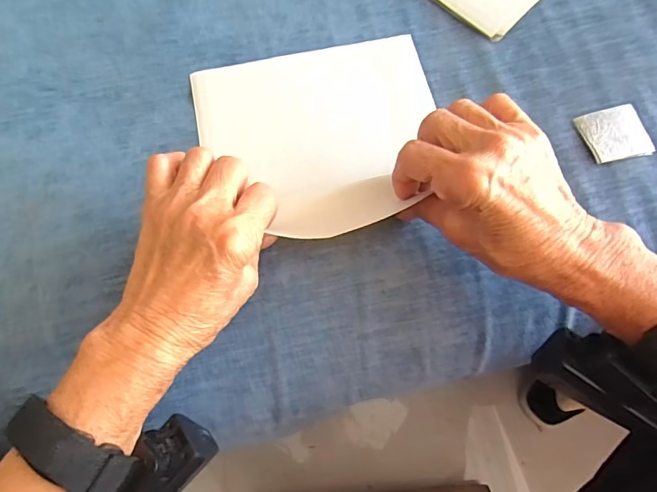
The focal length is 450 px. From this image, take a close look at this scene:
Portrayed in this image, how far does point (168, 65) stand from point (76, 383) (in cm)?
26.8

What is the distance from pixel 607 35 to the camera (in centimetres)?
38.8

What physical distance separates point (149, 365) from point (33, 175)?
207 mm

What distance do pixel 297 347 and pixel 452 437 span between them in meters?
0.492

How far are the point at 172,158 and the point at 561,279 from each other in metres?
0.238

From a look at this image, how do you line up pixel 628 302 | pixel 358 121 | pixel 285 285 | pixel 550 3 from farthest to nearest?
1. pixel 550 3
2. pixel 358 121
3. pixel 285 285
4. pixel 628 302

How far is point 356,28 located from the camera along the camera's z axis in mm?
391

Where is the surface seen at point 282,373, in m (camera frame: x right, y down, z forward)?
(-0.032, 0.087, 0.302)

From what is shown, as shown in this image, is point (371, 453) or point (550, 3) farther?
point (371, 453)

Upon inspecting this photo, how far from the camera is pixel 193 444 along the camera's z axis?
24.8 cm

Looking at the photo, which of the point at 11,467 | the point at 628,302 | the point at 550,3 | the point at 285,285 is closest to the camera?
the point at 11,467

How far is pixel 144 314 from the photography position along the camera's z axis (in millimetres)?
236

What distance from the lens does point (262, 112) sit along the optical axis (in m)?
0.361

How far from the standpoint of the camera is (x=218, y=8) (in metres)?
0.393

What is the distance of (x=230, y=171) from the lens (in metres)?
0.268

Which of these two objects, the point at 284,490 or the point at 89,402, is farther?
the point at 284,490

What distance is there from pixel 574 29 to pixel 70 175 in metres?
0.426

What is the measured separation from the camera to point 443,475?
0.671 meters

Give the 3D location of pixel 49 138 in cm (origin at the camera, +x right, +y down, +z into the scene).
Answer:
(-22.2, -8.5, 34.8)

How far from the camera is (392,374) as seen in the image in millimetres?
316

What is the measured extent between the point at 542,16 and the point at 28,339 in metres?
0.475

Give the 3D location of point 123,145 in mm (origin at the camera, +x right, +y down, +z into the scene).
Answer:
(-164, -80, 352)

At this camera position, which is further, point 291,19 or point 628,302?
point 291,19
